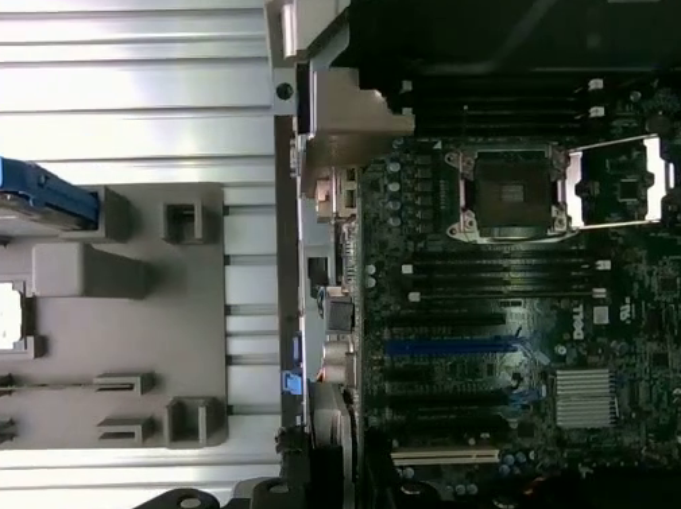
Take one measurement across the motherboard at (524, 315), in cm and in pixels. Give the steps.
Actual size ≈ 26.1 cm
Edges: (514, 140), (534, 477)
Size in pixels = sqrt((534 - 514)^2 + (477 - 140)^2) = 338 px
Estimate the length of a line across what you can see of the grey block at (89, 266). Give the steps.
Actual size ≈ 2.8 cm
Edges: (89, 296), (90, 245)
Size in pixels = sqrt((90 - 89)^2 + (296 - 245)^2) = 51 px
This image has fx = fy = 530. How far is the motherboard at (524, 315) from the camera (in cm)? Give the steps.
Distance from the camera = focal length * actual size / size in pixels = 530 * 26.1 / 338 = 40.9 cm
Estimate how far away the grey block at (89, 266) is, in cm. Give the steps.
Distance from the camera = focal length * actual size / size in pixels = 530 * 2.8 / 51 = 29.1 cm
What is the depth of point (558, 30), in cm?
34.4
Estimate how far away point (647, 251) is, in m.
0.408
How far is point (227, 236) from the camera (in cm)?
42.5
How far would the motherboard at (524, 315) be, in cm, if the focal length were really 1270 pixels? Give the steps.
Distance from the camera = focal length * actual size / size in pixels = 1270 * 26.1 / 338 = 98.1 cm
